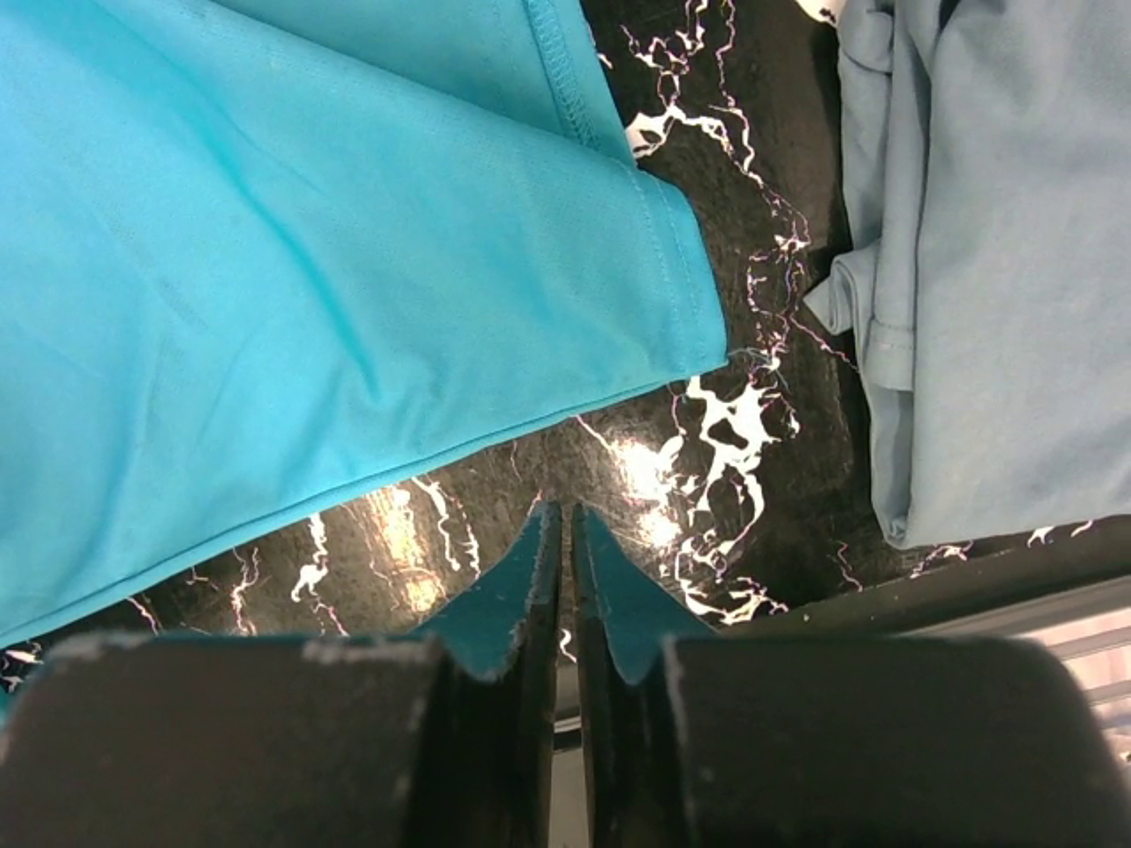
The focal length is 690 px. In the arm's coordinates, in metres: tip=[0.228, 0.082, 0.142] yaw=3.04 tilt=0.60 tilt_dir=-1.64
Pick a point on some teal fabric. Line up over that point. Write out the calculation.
Teal fabric: at (327, 248)
Spot straight below the gripper: (576, 399)
Error right in the image ≈ -0.089 m
Error up in the image ≈ 0.058 m
Image right, in the arm's axes = (cos(yaw), sin(yaw)) = (cos(3.04), sin(3.04)) = (-0.995, 0.101)
Image up, in the arm's axes = (-sin(yaw), cos(yaw)) = (-0.101, -0.995)
Move = error right · image right + error up · image up = -0.089 · (-0.995, 0.101) + 0.058 · (-0.101, -0.995) = (0.083, -0.067) m
New position = tip + move = (0.228, 0.082) + (0.083, -0.067) = (0.311, 0.015) m
Length of the move = √(0.083² + (-0.067)²) = 0.107 m
Lined up already (within 0.02 m)? 0.107 ≥ 0.02, so no
